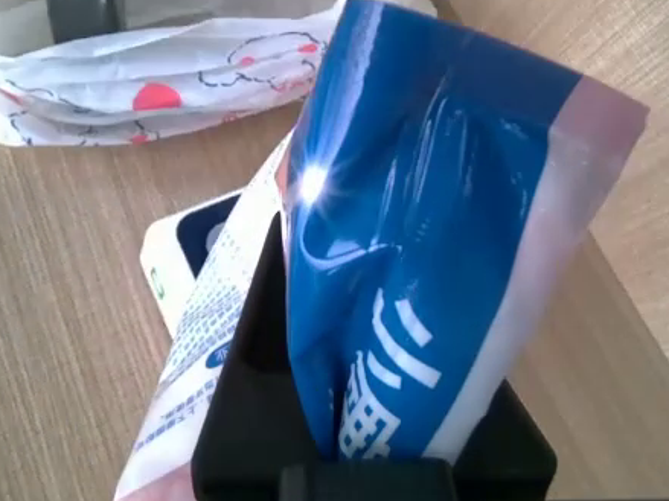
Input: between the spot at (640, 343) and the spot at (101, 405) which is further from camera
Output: It would be the spot at (640, 343).
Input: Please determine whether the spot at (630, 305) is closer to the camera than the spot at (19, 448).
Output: no
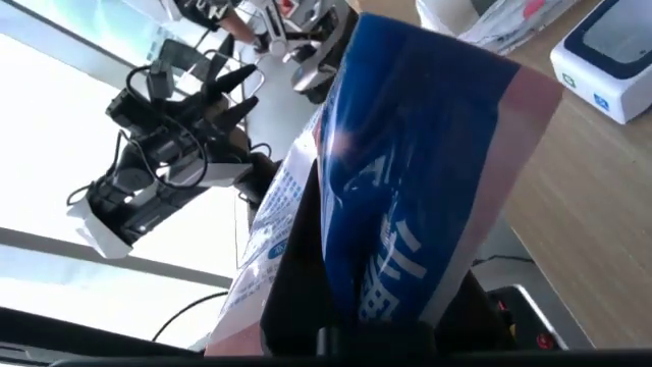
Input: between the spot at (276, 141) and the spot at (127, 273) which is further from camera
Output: It would be the spot at (276, 141).
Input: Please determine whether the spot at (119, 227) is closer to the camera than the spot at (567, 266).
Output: no
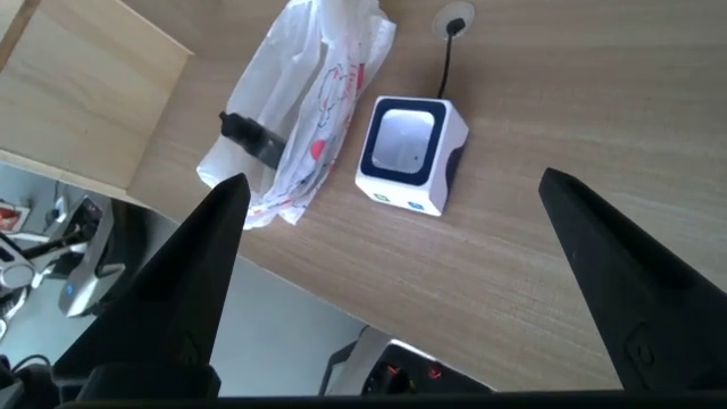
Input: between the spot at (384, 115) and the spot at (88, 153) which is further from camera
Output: It would be the spot at (88, 153).
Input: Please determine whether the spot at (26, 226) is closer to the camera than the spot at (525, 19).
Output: no
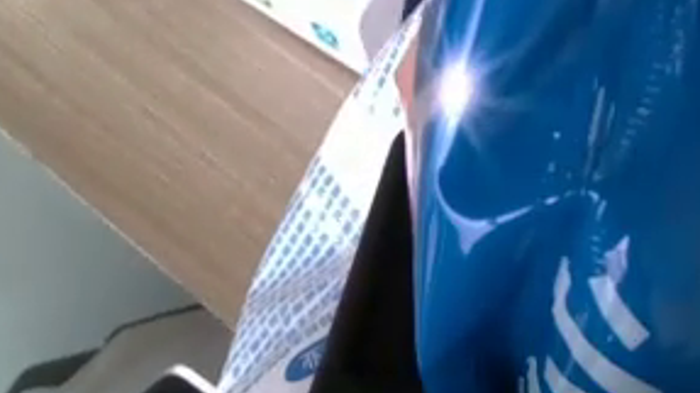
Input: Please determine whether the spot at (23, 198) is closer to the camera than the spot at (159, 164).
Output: no
